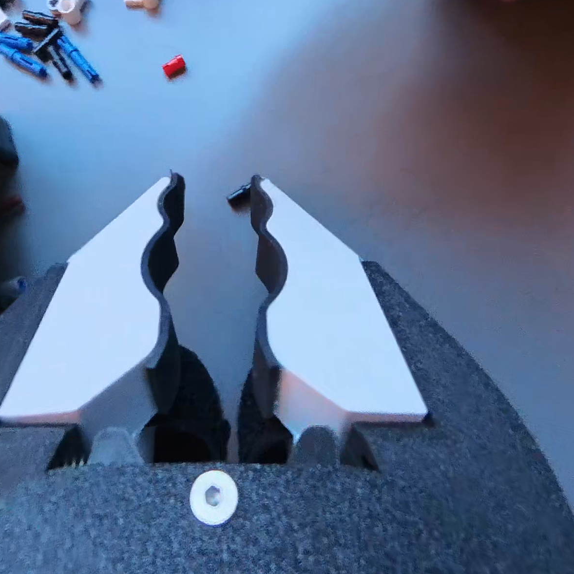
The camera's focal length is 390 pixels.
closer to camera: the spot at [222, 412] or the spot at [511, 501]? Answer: spot at [511, 501]
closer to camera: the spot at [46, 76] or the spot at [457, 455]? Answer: spot at [457, 455]
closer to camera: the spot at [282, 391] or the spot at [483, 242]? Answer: spot at [282, 391]
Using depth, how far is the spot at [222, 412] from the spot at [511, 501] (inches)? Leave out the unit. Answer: 4.4
